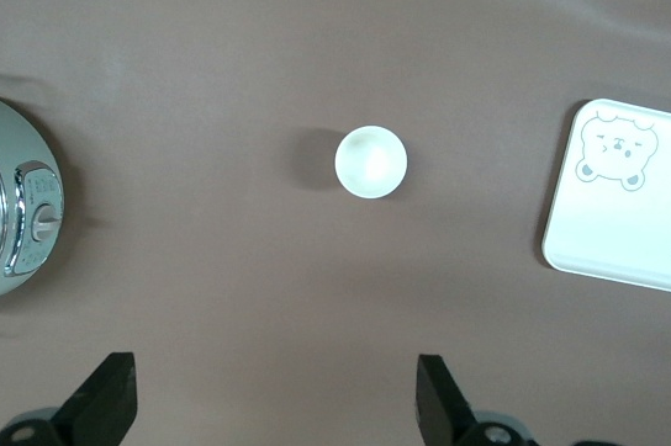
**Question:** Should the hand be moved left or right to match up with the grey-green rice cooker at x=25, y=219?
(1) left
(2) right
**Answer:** 1

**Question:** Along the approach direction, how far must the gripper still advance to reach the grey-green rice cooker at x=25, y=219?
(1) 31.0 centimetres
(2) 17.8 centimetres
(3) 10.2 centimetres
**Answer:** 1

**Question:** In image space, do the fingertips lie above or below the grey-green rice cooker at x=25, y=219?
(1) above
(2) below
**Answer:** 2

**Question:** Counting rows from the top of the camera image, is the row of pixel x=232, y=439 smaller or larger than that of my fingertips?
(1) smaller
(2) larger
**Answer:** 2

